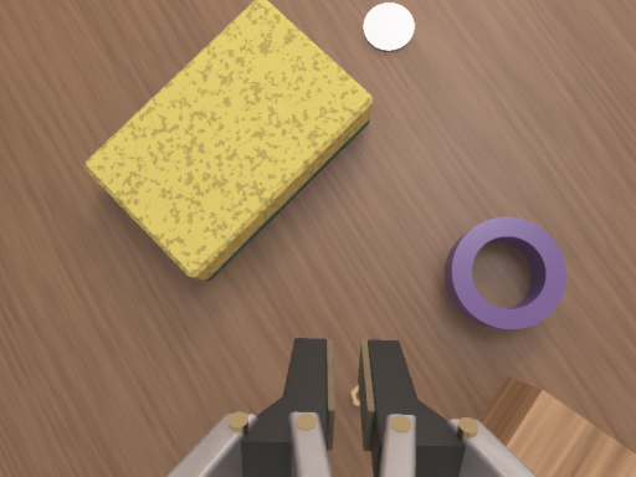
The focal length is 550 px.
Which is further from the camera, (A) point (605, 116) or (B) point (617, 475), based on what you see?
(A) point (605, 116)

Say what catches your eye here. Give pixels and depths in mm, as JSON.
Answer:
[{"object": "block", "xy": [553, 435], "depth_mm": 206}, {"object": "coin", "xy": [388, 27], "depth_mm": 279}, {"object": "sponge", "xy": [231, 139], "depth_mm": 247}]

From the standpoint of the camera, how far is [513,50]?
277 mm

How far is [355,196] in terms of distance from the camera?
0.270 m

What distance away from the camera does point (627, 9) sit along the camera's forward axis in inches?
10.90

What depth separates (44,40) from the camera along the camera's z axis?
290mm

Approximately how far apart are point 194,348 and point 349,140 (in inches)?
4.90

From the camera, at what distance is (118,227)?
0.898 feet

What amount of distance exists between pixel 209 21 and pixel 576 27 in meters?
0.186

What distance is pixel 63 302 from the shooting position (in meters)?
0.270

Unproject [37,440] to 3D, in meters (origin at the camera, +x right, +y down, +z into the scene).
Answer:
(-0.132, 0.095, 0.261)

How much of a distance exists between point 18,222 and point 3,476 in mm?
120

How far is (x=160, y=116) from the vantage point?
250mm

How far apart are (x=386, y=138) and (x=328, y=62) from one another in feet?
0.158

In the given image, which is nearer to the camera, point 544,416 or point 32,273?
point 544,416

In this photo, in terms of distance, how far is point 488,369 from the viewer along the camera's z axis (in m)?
0.256

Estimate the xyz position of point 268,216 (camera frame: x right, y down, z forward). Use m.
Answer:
(-0.023, -0.010, 0.260)

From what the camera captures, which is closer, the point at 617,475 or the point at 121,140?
the point at 617,475
